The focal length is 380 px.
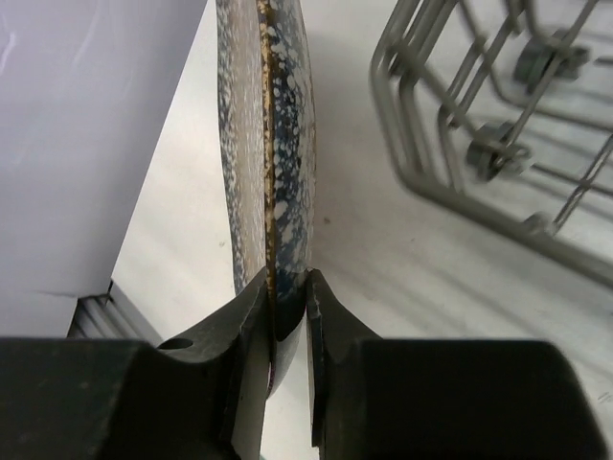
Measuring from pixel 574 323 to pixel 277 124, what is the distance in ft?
0.65

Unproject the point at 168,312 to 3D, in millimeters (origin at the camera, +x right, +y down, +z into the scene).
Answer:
(-152, 84, 409)

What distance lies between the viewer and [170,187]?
0.41 metres

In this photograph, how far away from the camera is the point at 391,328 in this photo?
26.3 centimetres

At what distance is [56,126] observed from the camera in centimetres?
38.5

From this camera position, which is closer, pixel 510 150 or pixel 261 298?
pixel 261 298

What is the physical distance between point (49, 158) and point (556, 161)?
1.495 feet

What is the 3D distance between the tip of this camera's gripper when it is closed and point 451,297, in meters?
0.14

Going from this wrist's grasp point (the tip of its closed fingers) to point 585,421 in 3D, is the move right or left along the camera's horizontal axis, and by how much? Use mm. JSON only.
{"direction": "right", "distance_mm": 29}

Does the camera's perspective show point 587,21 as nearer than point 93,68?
Yes

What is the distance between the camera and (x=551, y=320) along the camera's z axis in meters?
0.21

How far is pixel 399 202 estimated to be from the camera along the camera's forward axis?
26.5 cm

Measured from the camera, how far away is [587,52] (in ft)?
0.61

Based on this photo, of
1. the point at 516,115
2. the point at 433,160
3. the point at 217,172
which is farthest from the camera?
the point at 217,172

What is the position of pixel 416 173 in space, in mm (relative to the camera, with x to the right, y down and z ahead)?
(31, -17, 105)

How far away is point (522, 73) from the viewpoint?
204 millimetres

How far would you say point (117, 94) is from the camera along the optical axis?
415 mm

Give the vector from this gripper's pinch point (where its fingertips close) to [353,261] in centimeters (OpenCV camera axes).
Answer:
(4.2, 0.3, 13.4)

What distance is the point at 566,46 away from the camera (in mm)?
184

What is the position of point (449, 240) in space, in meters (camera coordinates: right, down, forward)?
(0.093, 0.003, 0.244)

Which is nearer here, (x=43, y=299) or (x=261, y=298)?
(x=261, y=298)

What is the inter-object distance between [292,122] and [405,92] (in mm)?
37

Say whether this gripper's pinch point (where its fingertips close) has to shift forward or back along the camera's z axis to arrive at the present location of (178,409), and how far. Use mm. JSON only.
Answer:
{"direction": "back", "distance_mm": 101}

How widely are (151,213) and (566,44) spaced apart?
404 millimetres

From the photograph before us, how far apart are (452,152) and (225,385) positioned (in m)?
0.23

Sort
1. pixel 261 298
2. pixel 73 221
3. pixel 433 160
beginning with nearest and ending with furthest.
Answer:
pixel 261 298 → pixel 433 160 → pixel 73 221

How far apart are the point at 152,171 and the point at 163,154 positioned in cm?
2.5
